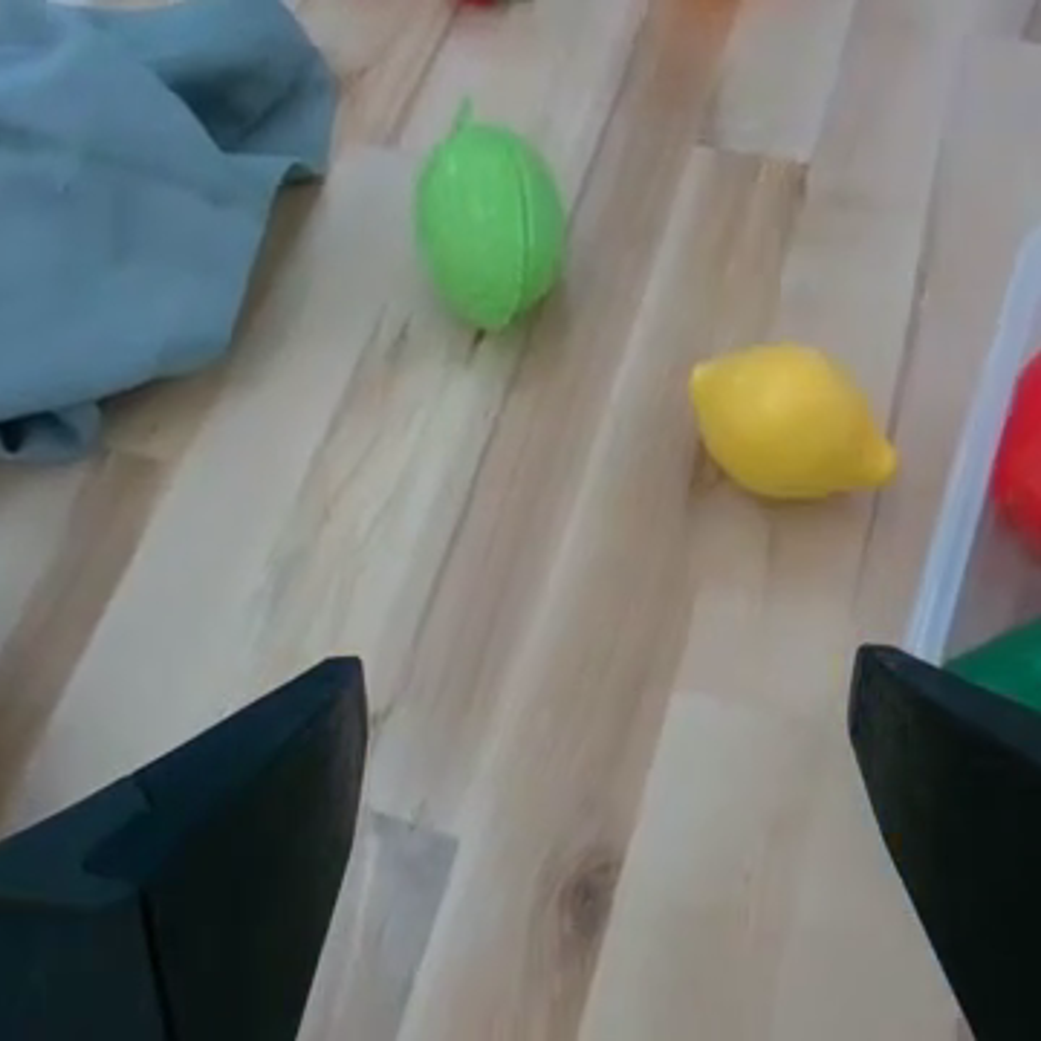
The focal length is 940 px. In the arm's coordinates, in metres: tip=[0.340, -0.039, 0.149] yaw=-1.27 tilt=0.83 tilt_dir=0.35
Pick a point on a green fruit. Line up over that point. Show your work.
Green fruit: at (493, 212)
Going straight down, the gripper lands at: (590, 875)
Offset right in the picture ≈ -0.024 m
Offset up in the picture ≈ 0.188 m
Picture right, in the arm's axes = (cos(yaw), sin(yaw)) = (cos(-1.27), sin(-1.27)) = (0.296, -0.955)
Picture up, in the arm's axes = (-sin(yaw), cos(yaw)) = (0.955, 0.296)
Move = offset right × picture right + offset up × picture up = -0.024 × (0.296, -0.955) + 0.188 × (0.955, 0.296) = (0.172, 0.079) m
New position = tip + move = (0.340, -0.039) + (0.172, 0.079) = (0.512, 0.040) m
Distance to move = √(0.172² + 0.079²) = 0.189 m
Lined up before the move (within 0.02 m)? 0.189 ≥ 0.02, so no
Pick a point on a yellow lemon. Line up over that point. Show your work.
Yellow lemon: at (793, 438)
Going straight down, the gripper lands at: (590, 875)
Offset right in the picture ≈ 0.058 m
Offset up in the picture ≈ 0.108 m
Picture right, in the arm's axes = (cos(yaw), sin(yaw)) = (cos(-1.27), sin(-1.27)) = (0.296, -0.955)
Picture up, in the arm's axes = (-sin(yaw), cos(yaw)) = (0.955, 0.296)
Move = offset right × picture right + offset up × picture up = 0.058 × (0.296, -0.955) + 0.108 × (0.955, 0.296) = (0.120, -0.023) m
New position = tip + move = (0.340, -0.039) + (0.120, -0.023) = (0.460, -0.062) m
Distance to move = √(0.120² + (-0.023)²) = 0.122 m
Lined up before the move (within 0.02 m)? 0.122 ≥ 0.02, so no
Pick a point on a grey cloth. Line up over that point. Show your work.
Grey cloth: at (18, 206)
Going straight down, the gripper lands at: (590, 875)
Offset right in the picture ≈ -0.178 m
Offset up in the picture ≈ 0.196 m
Picture right, in the arm's axes = (cos(yaw), sin(yaw)) = (cos(-1.27), sin(-1.27)) = (0.296, -0.955)
Picture up, in the arm's axes = (-sin(yaw), cos(yaw)) = (0.955, 0.296)
Move = offset right × picture right + offset up × picture up = -0.178 × (0.296, -0.955) + 0.196 × (0.955, 0.296) = (0.134, 0.228) m
New position = tip + move = (0.340, -0.039) + (0.134, 0.228) = (0.474, 0.189) m
Distance to move = √(0.134² + 0.228²) = 0.264 m
Lined up before the move (within 0.02 m)? 0.264 ≥ 0.02, so no
